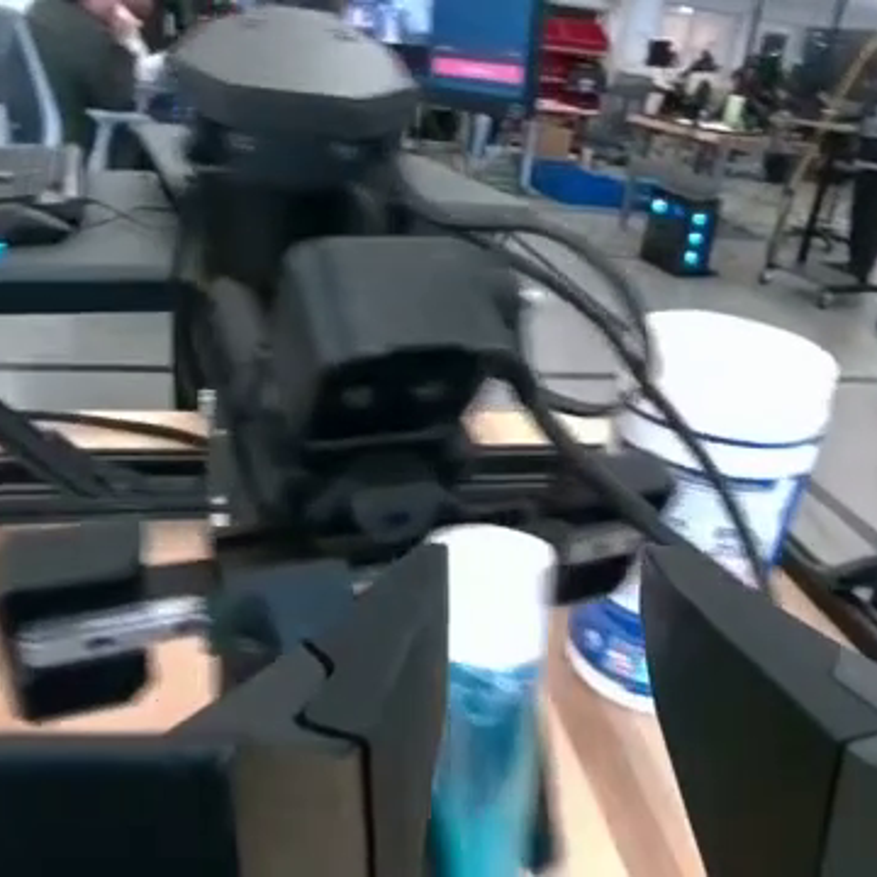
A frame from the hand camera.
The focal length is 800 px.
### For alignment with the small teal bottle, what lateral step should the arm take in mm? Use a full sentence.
Measured left/right from the fingertips, the small teal bottle sits 5 millimeters left.

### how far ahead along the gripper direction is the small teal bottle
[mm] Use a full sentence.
Measured along the approach axis, the fingertips are short of the small teal bottle by 39 millimeters.

